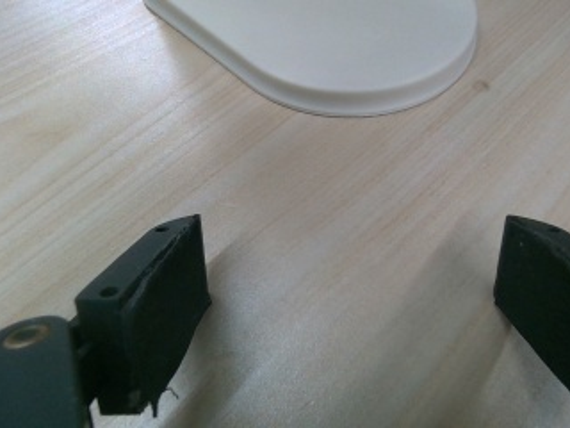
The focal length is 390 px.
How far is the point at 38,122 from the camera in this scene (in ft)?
0.478

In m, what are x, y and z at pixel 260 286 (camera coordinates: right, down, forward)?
(-0.006, 0.020, 0.109)

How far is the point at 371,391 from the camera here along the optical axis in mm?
92

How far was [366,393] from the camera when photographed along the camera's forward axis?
0.091m

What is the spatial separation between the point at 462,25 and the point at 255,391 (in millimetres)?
156

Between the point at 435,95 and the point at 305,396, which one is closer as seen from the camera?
the point at 305,396

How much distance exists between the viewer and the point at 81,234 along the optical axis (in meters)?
0.123

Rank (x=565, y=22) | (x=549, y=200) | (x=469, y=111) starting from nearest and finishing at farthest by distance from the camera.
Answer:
(x=549, y=200) → (x=469, y=111) → (x=565, y=22)

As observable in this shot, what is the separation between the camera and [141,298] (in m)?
0.065

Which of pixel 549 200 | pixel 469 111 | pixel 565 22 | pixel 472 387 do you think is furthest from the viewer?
pixel 565 22

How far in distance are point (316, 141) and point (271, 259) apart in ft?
0.153

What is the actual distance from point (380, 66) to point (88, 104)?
0.361 feet

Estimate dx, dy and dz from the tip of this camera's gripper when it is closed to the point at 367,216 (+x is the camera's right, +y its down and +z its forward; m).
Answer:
(0.007, -0.007, 0.005)

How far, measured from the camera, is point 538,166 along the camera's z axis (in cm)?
12.0

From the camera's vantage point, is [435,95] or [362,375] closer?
[362,375]

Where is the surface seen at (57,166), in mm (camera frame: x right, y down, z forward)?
(-77, -16, 137)

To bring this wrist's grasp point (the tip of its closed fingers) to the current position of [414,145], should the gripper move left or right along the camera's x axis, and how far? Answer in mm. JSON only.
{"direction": "right", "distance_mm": 26}

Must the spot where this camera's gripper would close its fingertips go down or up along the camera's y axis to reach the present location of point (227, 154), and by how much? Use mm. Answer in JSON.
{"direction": "up", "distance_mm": 28}

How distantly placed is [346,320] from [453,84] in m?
0.101

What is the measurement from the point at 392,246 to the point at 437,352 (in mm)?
31

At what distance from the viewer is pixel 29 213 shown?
128mm

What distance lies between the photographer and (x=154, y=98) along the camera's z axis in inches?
5.85

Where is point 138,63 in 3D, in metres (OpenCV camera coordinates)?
(-0.058, -0.060, 0.158)

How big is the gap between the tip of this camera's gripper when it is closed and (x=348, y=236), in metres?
0.003

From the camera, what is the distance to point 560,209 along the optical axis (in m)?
0.111
